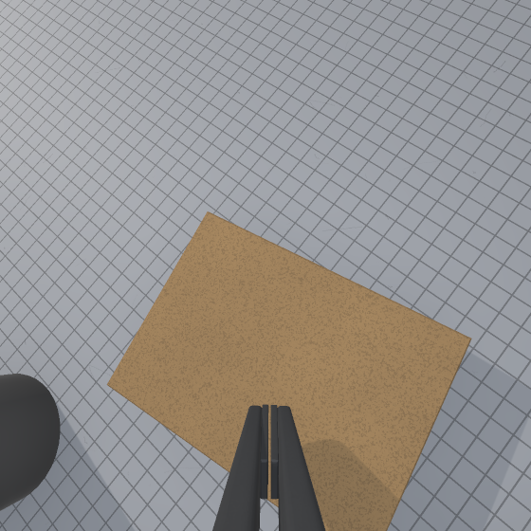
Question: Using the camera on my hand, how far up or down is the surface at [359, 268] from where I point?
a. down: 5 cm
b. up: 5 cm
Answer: b.

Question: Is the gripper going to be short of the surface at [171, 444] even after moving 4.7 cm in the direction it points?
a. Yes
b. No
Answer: b.

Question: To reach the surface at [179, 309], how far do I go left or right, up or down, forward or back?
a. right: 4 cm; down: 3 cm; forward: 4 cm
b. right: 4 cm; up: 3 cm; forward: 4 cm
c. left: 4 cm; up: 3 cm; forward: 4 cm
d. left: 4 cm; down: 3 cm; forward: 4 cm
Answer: c.

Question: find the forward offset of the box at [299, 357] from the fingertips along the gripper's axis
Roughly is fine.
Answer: 2 cm

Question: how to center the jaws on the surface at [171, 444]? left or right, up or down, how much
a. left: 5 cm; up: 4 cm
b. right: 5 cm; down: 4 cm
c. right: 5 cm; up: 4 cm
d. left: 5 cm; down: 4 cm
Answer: d.

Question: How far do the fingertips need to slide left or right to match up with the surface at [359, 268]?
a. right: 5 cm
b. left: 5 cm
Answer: a.

